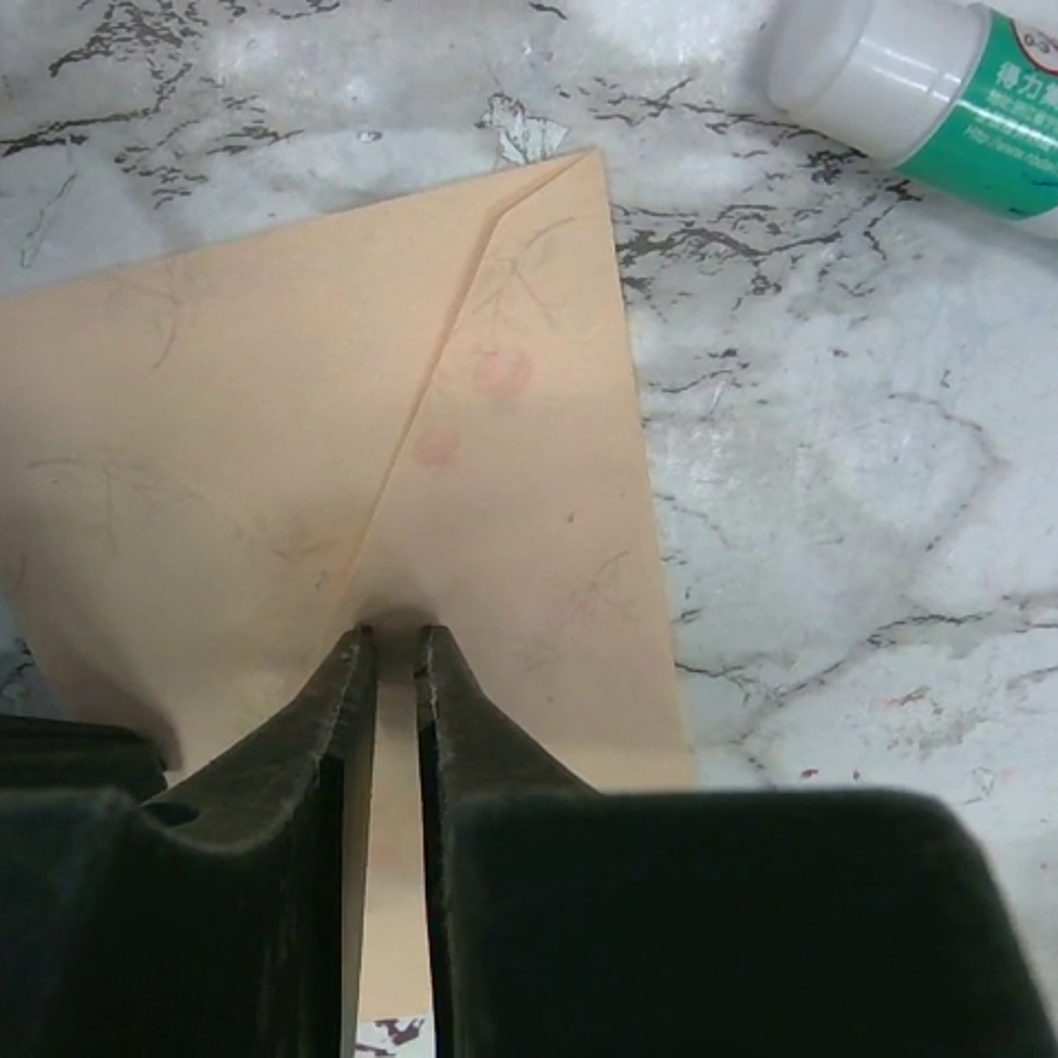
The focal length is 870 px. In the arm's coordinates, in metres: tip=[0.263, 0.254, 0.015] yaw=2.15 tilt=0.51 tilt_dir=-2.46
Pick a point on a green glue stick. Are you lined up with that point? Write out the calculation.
Green glue stick: pixel (962, 98)
Spot straight below the gripper: (403, 644)
Gap right in the image ≈ 0.070 m
Gap up in the image ≈ 0.082 m
Image right, in the arm's axes = (cos(yaw), sin(yaw)) = (cos(2.15), sin(2.15)) = (-0.547, 0.837)
Image up, in the arm's axes = (-sin(yaw), cos(yaw)) = (-0.837, -0.547)
Move = gap right × image right + gap up × image up = 0.070 × (-0.547, 0.837) + 0.082 × (-0.837, -0.547) = (-0.107, 0.014) m
Target = tip + move = (0.263, 0.254) + (-0.107, 0.014) = (0.156, 0.268) m
Length of the move = √((-0.107)² + 0.014²) = 0.108 m
Lined up (within 0.02 m)? 0.108 ≥ 0.02, so no
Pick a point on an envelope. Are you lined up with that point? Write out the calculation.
Envelope: pixel (232, 452)
Spot straight below the gripper: (403, 644)
Gap right in the image ≈ -0.027 m
Gap up in the image ≈ 0.034 m
Image right, in the arm's axes = (cos(yaw), sin(yaw)) = (cos(2.15), sin(2.15)) = (-0.547, 0.837)
Image up, in the arm's axes = (-sin(yaw), cos(yaw)) = (-0.837, -0.547)
Move = gap right × image right + gap up × image up = -0.027 × (-0.547, 0.837) + 0.034 × (-0.837, -0.547) = (-0.014, -0.041) m
Target = tip + move = (0.263, 0.254) + (-0.014, -0.041) = (0.249, 0.213) m
Length of the move = √((-0.014)² + (-0.041)²) = 0.043 m
Lined up (within 0.02 m)? 0.043 ≥ 0.02, so no
